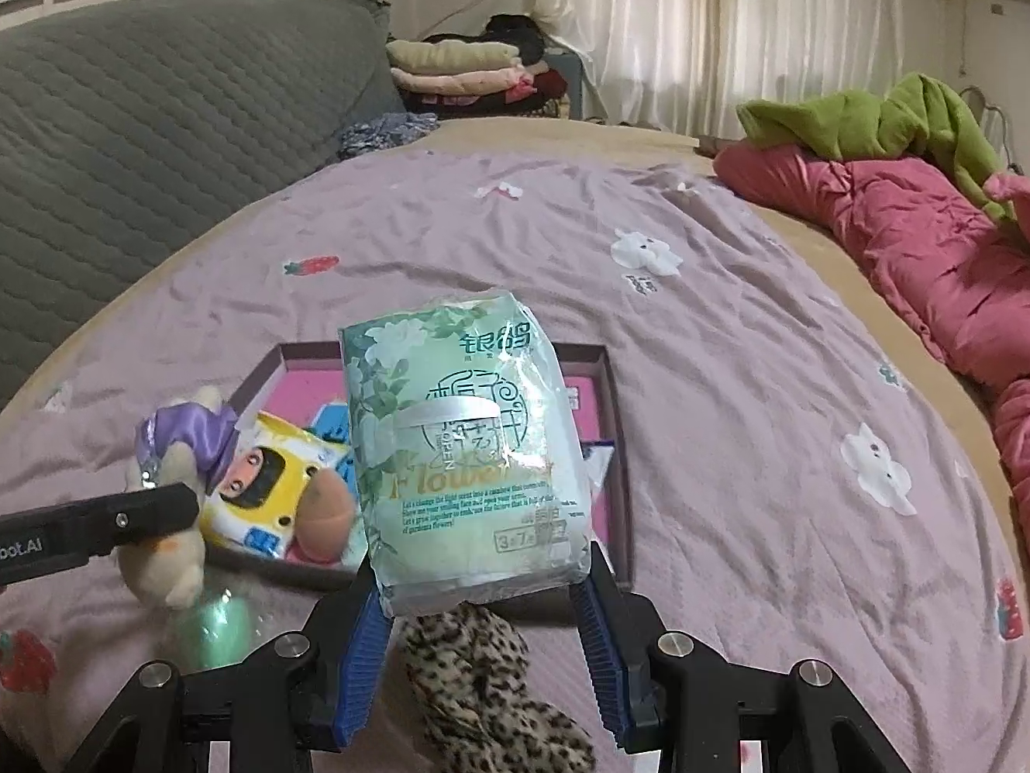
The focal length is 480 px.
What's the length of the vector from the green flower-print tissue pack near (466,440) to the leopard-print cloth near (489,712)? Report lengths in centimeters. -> Roughly 14.9 centimeters.
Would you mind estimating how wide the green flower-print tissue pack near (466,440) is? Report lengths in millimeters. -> roughly 51 millimeters
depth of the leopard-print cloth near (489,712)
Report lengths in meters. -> 0.187 meters.
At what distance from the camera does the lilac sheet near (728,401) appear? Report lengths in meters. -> Maybe 0.358 meters.
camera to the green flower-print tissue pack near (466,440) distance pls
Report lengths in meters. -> It's 0.103 meters away.
